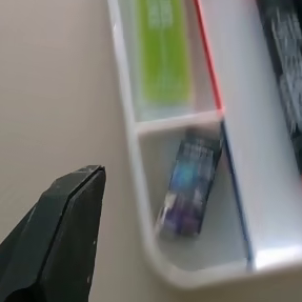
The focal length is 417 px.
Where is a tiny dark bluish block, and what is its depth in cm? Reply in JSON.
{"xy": [189, 182], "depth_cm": 16.2}
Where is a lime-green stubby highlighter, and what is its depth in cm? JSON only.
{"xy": [157, 21], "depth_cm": 18.1}
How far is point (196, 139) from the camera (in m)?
0.169
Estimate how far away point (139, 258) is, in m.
0.168
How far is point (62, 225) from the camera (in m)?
0.090
